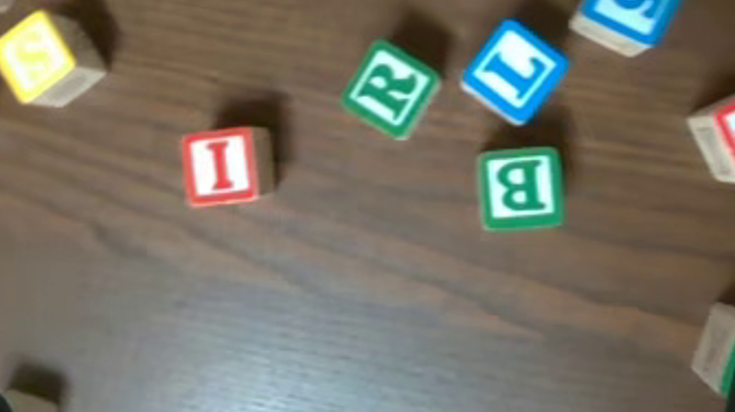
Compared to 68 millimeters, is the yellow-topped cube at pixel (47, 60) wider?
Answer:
No.
